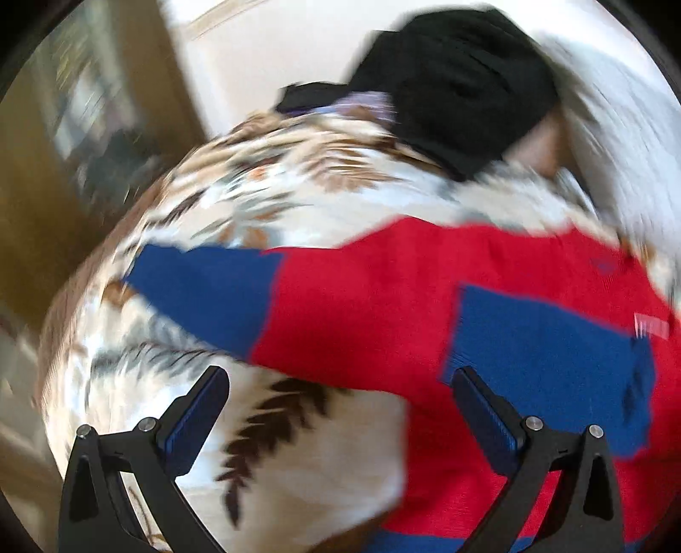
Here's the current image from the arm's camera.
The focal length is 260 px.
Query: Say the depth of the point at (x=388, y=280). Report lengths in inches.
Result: 7.9 in
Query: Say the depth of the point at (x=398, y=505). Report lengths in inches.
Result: 4.5 in
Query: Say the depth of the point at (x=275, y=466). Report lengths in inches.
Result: 5.4 in
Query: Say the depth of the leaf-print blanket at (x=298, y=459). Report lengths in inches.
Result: 5.5 in
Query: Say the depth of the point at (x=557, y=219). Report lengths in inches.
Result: 9.5 in
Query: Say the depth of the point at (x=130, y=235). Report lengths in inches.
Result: 14.4 in
